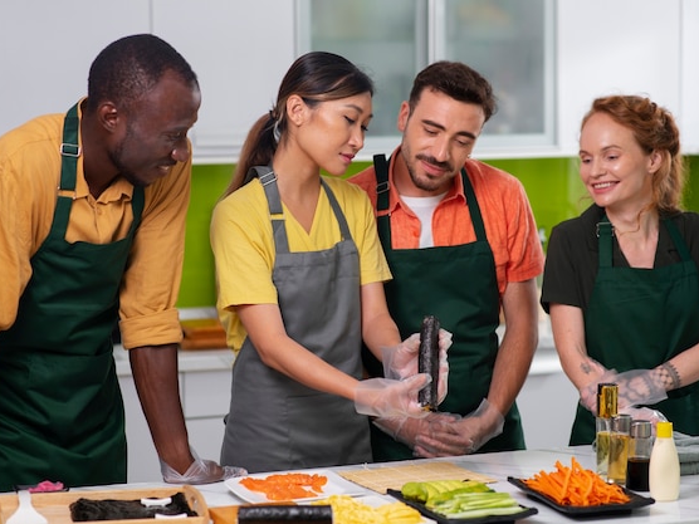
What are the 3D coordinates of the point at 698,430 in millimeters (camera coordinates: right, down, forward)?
(890, 430, 3010)

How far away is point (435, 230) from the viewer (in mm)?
3057

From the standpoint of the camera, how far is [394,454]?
301 centimetres

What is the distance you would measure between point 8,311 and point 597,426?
1246 millimetres

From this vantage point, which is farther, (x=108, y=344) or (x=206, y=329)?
(x=206, y=329)

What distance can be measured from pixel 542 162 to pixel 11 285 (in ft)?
10.8

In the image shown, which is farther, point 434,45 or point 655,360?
point 434,45

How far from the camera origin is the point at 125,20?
4.14 m

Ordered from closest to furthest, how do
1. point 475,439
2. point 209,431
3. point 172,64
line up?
1. point 172,64
2. point 475,439
3. point 209,431

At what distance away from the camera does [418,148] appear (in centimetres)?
294

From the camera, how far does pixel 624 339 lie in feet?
9.74

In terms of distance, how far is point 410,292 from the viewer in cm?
302

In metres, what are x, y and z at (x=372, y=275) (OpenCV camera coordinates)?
(0.06, 0.03, 2.88)

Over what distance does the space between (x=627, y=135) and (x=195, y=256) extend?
93.0 inches

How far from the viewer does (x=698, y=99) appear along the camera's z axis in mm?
4895

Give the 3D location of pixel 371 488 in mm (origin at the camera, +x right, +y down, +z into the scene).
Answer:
(44, 456, 2372)

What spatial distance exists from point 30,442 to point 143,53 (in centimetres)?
91

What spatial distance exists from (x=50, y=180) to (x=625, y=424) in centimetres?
130

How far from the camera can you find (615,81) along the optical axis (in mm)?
4763

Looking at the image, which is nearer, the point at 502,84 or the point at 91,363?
the point at 91,363

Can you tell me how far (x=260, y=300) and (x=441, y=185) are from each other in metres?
0.63

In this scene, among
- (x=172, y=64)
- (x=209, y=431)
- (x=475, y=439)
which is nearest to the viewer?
(x=172, y=64)

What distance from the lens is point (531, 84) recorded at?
15.5 feet
